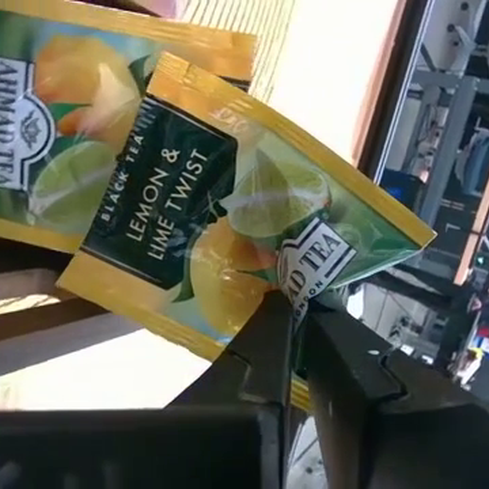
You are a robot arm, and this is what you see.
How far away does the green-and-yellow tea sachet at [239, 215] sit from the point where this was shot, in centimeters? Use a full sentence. The range from the camera to the green-and-yellow tea sachet at [239, 215] is 10.2 centimeters.
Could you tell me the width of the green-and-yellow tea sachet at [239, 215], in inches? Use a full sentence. Measured across, the green-and-yellow tea sachet at [239, 215] comes to 2.3 inches.
